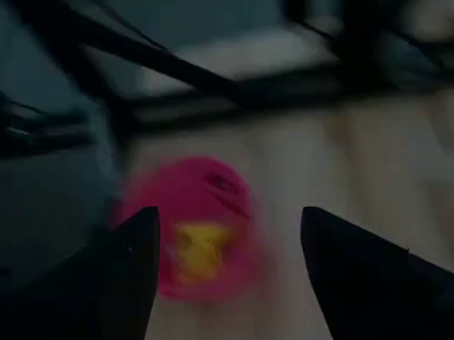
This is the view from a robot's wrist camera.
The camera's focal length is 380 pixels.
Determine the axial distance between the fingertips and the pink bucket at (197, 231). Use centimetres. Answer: 28
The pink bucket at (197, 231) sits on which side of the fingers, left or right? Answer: left
